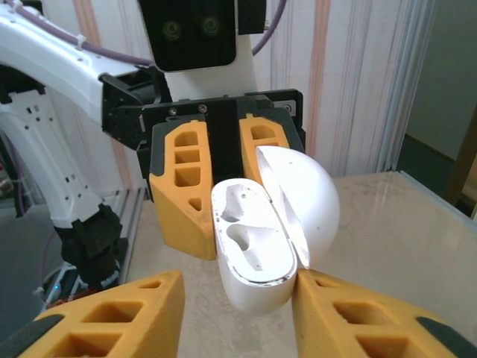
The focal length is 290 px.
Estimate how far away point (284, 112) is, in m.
0.145
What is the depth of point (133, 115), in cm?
25.7
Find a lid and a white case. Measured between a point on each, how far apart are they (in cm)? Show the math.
Lid: at (301, 198), depth ≈ 8.2 cm
White case: at (250, 250), depth ≈ 8.6 cm
Difference across the image ≈ 2.1 cm
Depth difference = 8.6 - 8.2 = 0.4 cm
Straight-line distance = √(difference across the image² + depth difference²) = √(2.1² + 0.4²) = 2.1 cm
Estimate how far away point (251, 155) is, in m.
0.124
